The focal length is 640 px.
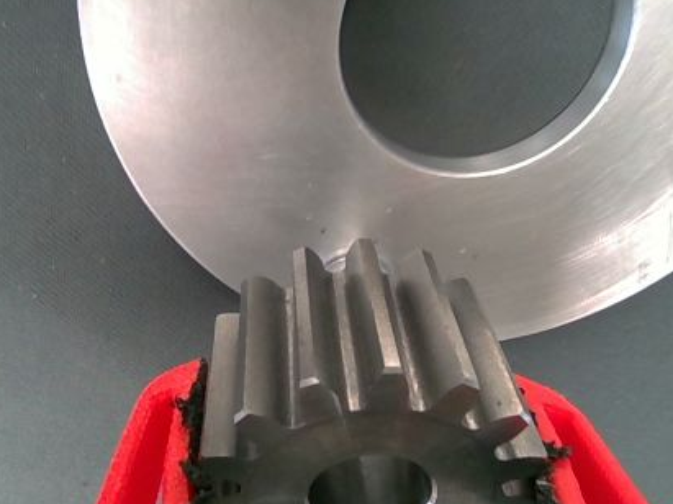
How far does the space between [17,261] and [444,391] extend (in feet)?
0.34

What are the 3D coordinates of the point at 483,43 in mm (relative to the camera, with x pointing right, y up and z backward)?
(26, 38, -116)

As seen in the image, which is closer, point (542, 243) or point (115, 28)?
point (115, 28)

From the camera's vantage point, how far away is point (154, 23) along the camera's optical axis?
0.338 feet

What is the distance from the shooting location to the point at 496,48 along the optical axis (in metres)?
0.12

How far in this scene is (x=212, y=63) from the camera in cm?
10.7

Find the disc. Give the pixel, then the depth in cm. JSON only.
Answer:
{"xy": [248, 85], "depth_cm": 11.0}

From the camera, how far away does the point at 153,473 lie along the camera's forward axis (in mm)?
75

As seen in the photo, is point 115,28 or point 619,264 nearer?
point 115,28

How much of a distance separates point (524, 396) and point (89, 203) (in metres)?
0.09

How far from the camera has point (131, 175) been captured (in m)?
0.12

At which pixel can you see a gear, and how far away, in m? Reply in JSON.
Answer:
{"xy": [365, 444], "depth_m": 0.074}

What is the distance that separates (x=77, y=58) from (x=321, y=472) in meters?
0.08

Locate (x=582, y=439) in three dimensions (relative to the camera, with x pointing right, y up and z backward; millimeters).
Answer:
(29, -23, -79)

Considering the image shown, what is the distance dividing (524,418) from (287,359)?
2.8 centimetres

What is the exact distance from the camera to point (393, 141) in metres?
0.12

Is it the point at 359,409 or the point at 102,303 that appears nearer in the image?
the point at 359,409

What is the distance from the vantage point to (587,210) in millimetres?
129

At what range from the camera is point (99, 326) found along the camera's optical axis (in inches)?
5.67
